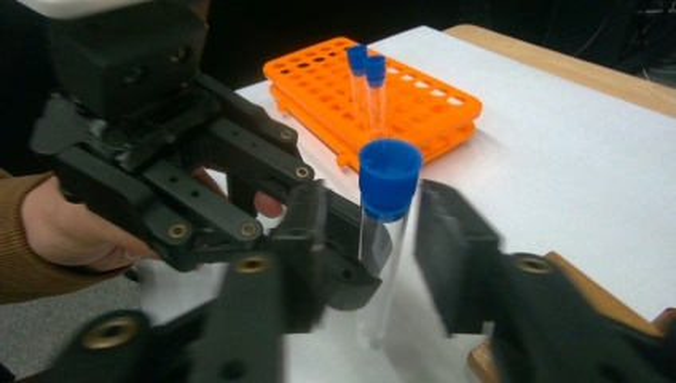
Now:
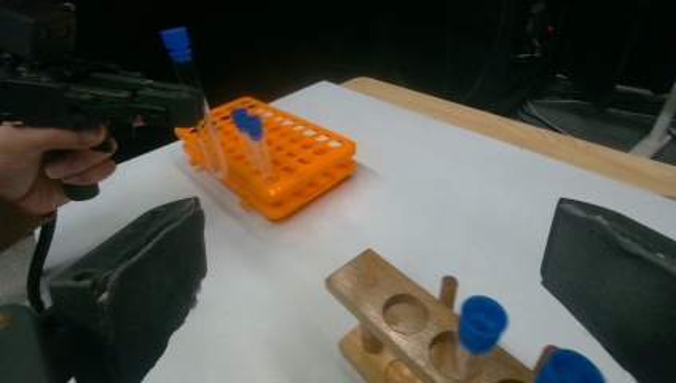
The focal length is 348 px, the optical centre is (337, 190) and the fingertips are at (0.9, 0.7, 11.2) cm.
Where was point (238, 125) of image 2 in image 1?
[353, 66]
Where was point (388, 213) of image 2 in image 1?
[516, 193]
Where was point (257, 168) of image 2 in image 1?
[363, 121]
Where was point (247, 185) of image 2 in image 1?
[347, 141]
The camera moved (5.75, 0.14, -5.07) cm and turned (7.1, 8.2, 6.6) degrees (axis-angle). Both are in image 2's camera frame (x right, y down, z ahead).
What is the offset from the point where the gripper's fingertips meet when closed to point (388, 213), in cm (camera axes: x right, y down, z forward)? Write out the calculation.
Match in image 1: (516, 193)
Lens distortion: small
Corrected for the turn = (516, 193) rotated by (-7.1, -8.2, -6.6) degrees = (459, 218)
Disparity in x = 459 - 388 = 71 px
Pixels from centre = 459 - 337 = 122 px
Depth = (focal length × move right - pixels from centre × move ahead) / disparity = (348 × 5.75 - 122 × (-5.07)) / 71 = (2001 - (-618.54)) / 71 = 2619.54 / 71 = 36.9 cm
Right of the camera = (x - centre x) × depth / focal length = (388 - 337) × 36.9 / 348 = 5.4 cm
Down from the camera = (y - centre y) × depth / focal length = (213 - 190) × 36.9 / 348 = 2.4 cm
From the fingertips = (right, down, depth) - fingertips = (5.4, 2.4, 36.9) - (0.9, 0.7, 11.2) = (4.5, 1.7, 25.7) cm
Between the fingers? no
